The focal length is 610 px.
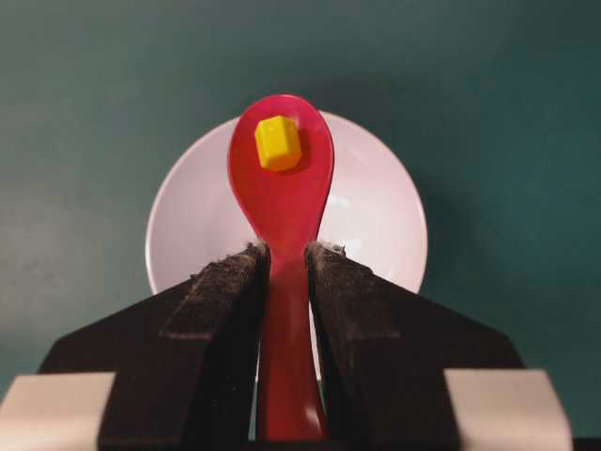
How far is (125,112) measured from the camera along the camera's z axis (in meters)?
0.438

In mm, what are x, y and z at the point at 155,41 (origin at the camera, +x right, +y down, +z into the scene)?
(-105, -142, 451)

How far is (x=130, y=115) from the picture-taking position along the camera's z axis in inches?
17.21

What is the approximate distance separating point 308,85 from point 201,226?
0.441 feet

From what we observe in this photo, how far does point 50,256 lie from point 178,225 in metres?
0.118

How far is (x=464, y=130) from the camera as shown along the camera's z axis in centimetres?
41.4

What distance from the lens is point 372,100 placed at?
0.425 metres

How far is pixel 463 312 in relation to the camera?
38.3cm

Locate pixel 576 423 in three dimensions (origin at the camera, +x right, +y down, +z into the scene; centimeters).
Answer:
(16.5, 11.2, 36.0)

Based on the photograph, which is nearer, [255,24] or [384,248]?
[384,248]

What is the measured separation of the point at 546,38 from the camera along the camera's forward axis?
427 mm

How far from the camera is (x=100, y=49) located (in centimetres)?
45.4

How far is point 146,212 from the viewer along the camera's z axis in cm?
41.7

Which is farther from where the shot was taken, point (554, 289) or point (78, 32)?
point (78, 32)

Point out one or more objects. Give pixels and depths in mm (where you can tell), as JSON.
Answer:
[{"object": "white bowl", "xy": [376, 216], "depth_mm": 377}, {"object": "pink-red spoon", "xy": [283, 188]}, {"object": "yellow hexagonal prism block", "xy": [279, 143]}]

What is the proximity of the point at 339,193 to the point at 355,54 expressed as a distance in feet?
0.362

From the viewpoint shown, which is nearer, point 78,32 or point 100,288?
point 100,288

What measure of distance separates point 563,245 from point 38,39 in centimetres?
40.3
